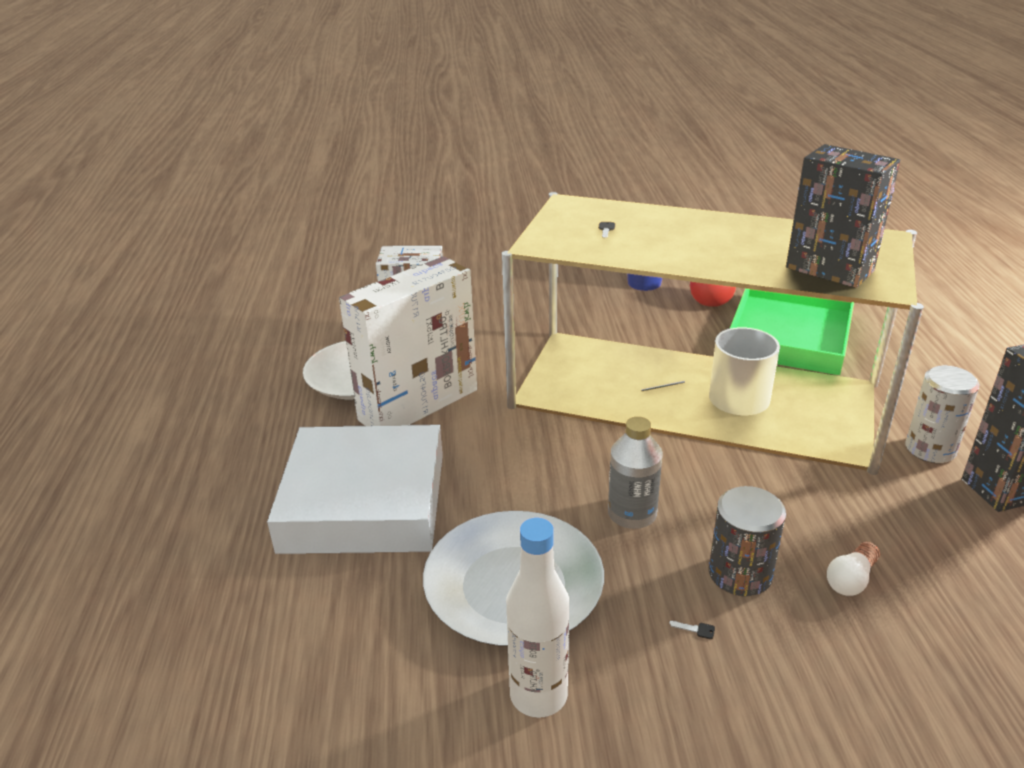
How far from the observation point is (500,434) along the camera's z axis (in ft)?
4.173

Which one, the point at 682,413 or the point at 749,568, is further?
the point at 682,413

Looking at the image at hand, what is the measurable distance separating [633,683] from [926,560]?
1.333ft

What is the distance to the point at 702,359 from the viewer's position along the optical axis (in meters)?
1.412

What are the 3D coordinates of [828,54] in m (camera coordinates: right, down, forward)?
(1.088, -1.132, 2.998)

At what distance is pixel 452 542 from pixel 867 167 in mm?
661

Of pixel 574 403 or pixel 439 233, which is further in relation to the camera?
pixel 439 233

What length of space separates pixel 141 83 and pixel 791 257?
100.04 inches

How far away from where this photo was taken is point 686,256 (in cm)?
116.3

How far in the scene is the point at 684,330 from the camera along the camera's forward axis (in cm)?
150.2

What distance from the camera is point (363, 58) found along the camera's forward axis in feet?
10.208

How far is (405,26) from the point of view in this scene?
352.3cm

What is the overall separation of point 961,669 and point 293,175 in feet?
5.920

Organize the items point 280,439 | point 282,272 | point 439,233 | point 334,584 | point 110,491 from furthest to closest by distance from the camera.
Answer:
point 439,233
point 282,272
point 280,439
point 110,491
point 334,584

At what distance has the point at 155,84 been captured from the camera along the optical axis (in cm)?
289.4

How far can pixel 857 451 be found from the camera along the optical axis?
3.965 feet

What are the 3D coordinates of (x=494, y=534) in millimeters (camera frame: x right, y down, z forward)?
(-22, 187, 1085)
